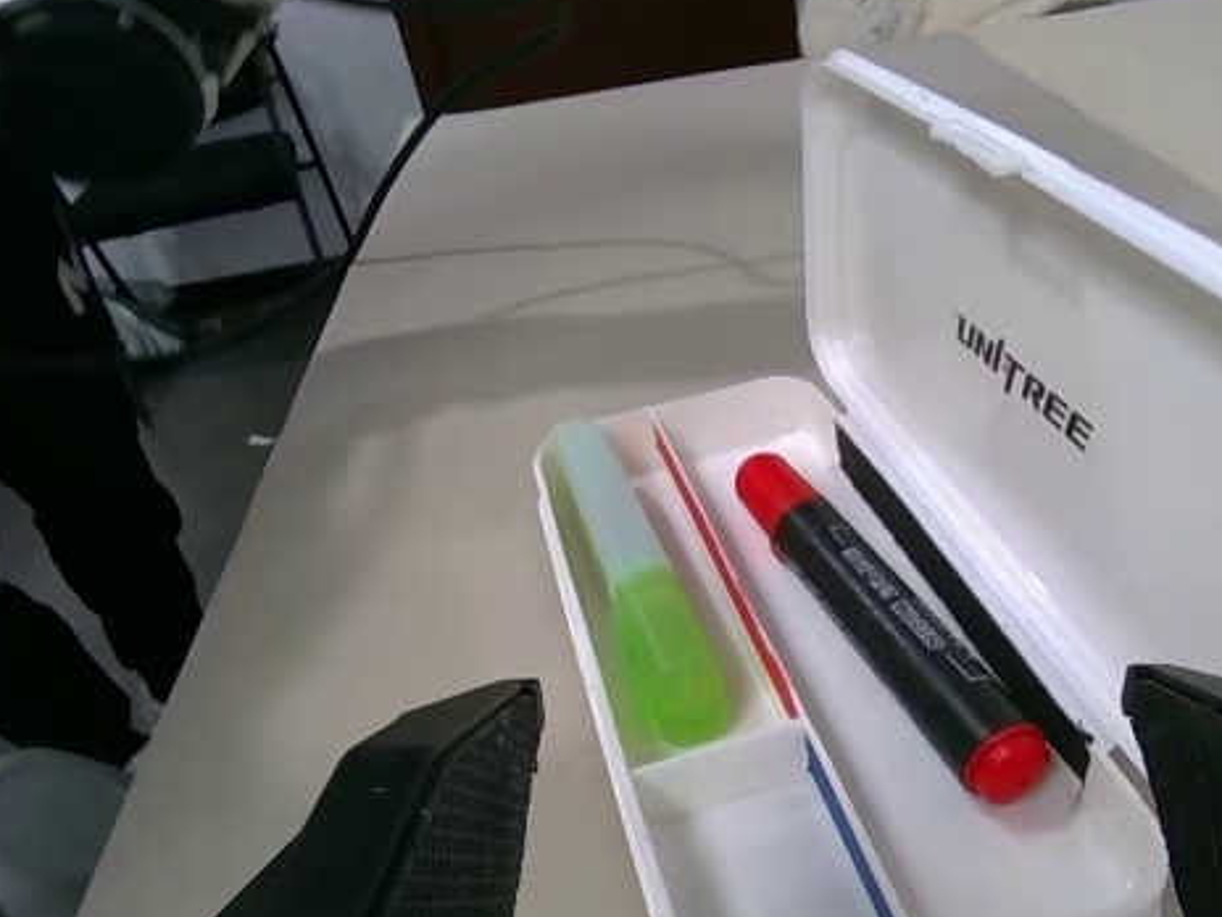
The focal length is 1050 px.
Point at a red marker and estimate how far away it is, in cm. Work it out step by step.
Pixel: (946, 691)
Edge pixels: (858, 649), (917, 600)
Apparent size = sqrt((917 - 858)**2 + (649 - 600)**2) = 77 px
Physical size ~ 1.6 cm
Depth = focal length * physical size / apparent size = 1050 * 1.6 / 77 = 21.8 cm
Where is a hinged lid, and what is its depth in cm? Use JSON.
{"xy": [1152, 441], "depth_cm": 16.6}
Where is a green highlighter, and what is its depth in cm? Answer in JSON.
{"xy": [672, 665], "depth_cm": 21.6}
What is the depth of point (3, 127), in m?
0.271
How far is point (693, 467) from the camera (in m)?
0.305
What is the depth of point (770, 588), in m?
0.259
